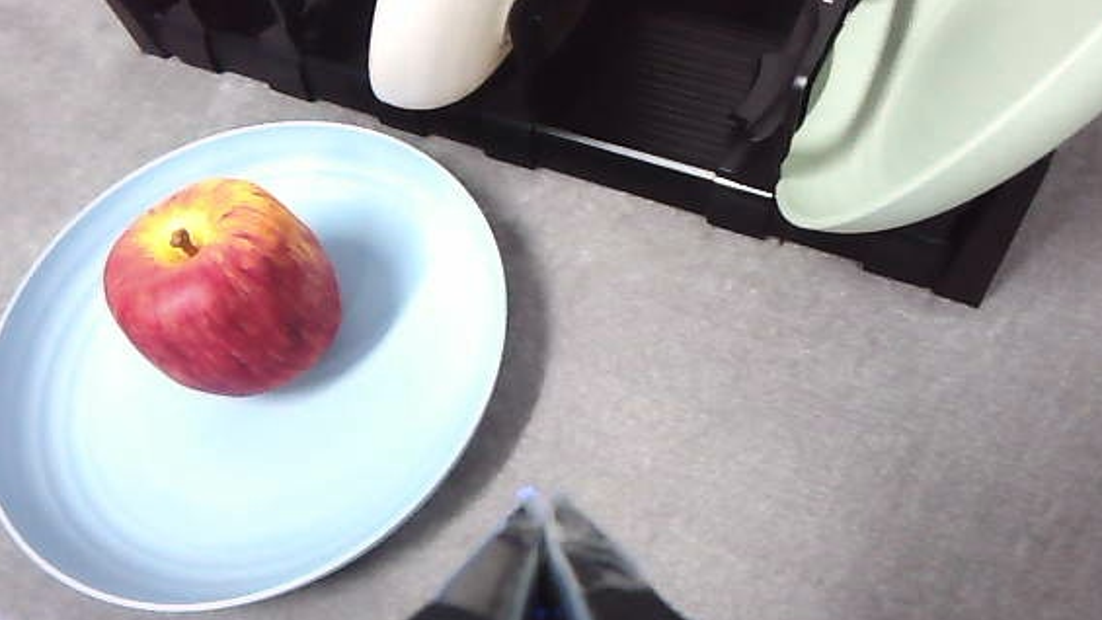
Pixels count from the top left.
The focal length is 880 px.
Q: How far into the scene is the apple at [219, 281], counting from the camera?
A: 27.7cm
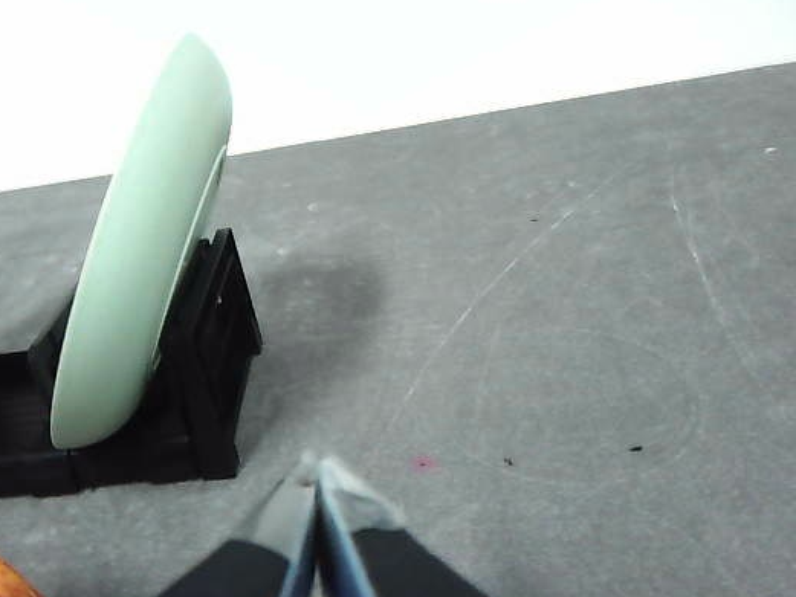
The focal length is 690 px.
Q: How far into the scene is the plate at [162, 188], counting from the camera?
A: 24.6cm
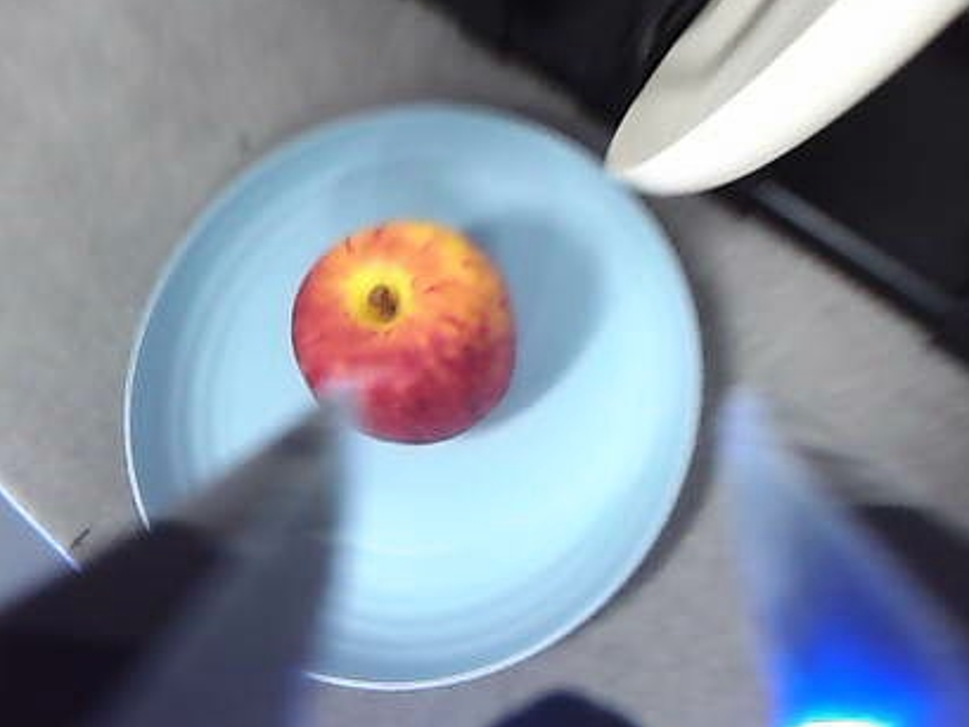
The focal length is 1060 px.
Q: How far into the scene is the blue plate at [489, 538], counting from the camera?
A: 36.8cm
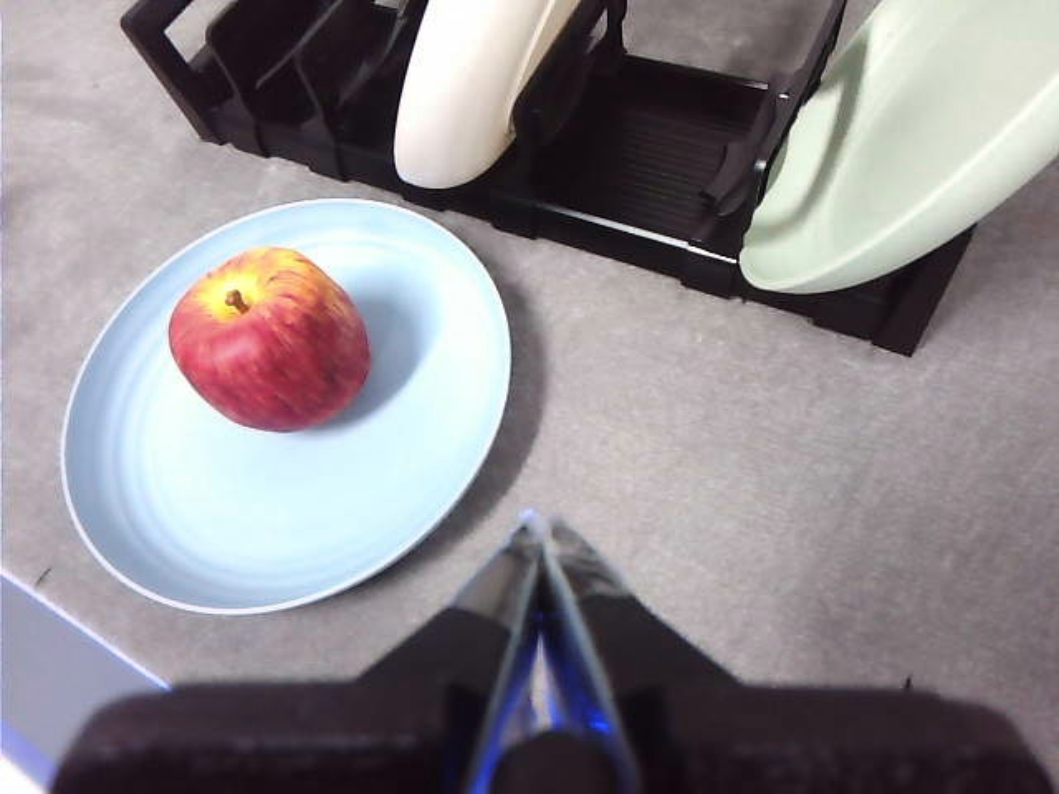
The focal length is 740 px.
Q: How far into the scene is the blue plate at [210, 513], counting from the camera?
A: 31.9cm
